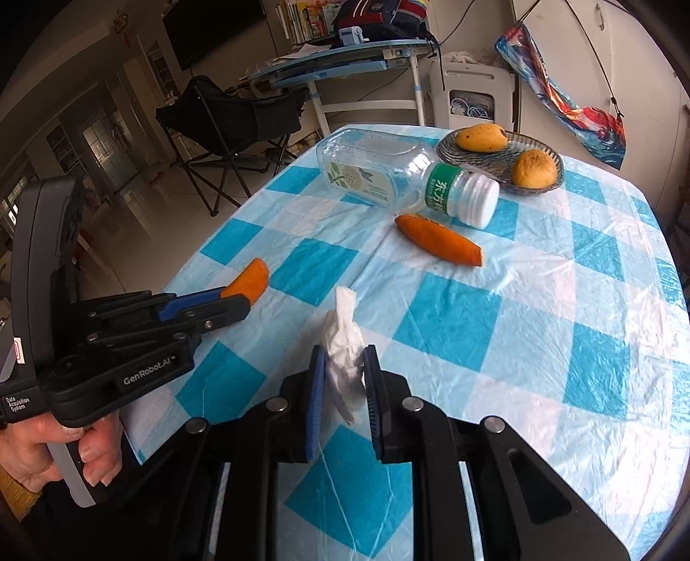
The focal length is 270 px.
- point (138, 222) compared to point (427, 204), nearer: point (427, 204)
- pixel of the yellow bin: not found
- deeper of point (239, 316) and point (257, 124): point (257, 124)
- table pixel: (561, 302)
